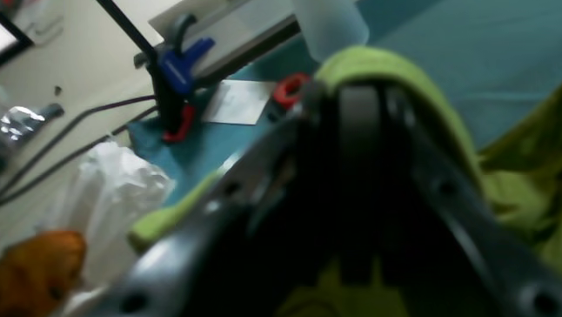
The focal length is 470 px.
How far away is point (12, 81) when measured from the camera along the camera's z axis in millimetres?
985

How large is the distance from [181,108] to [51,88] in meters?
0.386

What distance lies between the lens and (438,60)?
0.511 meters

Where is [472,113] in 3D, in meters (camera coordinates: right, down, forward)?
(0.190, -0.045, 0.447)

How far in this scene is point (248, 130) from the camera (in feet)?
1.871

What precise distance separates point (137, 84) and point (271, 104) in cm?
28.0

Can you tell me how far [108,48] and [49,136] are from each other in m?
0.199

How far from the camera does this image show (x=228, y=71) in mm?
658

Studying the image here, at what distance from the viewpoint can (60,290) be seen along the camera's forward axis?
0.494 metres

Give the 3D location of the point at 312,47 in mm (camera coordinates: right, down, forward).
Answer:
(41, -137, 585)

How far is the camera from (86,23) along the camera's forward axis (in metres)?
1.009

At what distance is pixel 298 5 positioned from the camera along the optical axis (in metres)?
0.543

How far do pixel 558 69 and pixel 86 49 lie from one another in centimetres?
80.5

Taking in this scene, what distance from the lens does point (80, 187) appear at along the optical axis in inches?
22.21

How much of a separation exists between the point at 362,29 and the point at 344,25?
0.035 meters

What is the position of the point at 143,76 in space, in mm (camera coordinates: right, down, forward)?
(-208, -127, 769)

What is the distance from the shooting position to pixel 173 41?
2.037ft
